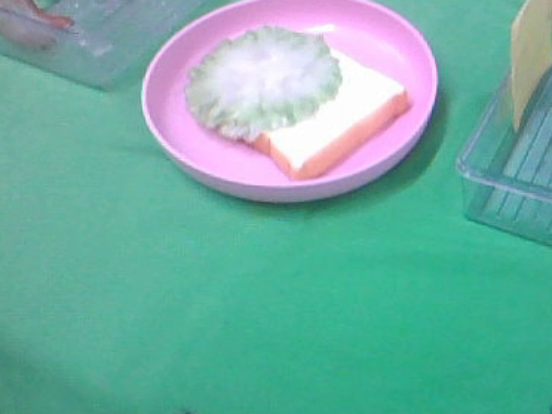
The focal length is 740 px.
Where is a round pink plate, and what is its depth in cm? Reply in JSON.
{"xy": [355, 25], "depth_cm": 58.1}
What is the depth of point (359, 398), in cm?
39.7
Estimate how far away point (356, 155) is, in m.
0.50
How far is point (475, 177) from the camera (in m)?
0.44
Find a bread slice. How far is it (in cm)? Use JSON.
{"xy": [309, 147], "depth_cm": 48.5}
